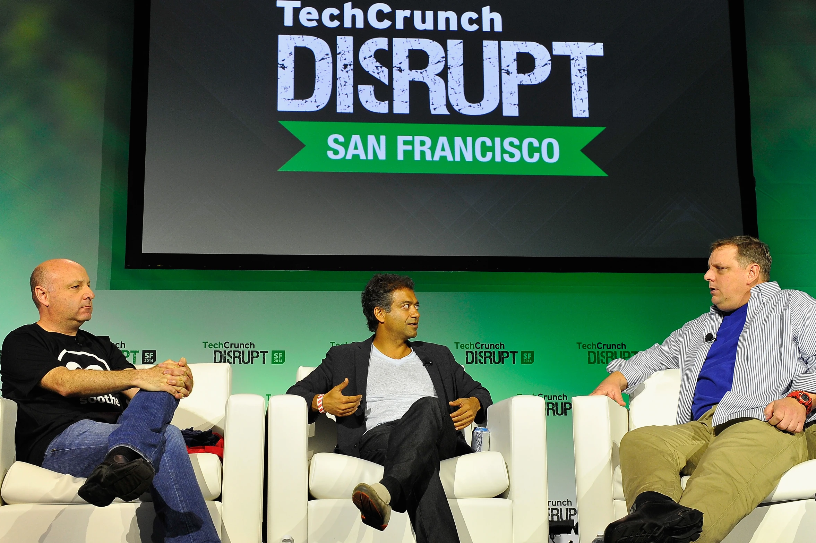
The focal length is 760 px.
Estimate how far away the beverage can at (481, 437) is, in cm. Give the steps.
Edge pixels: (479, 426), (479, 451)
True size ~ 9.3 cm
Size in the image = 451 - 426 = 25 px
Depth = focal length * true size / size in the image = 760 * 9.3 / 25 = 282.7 cm
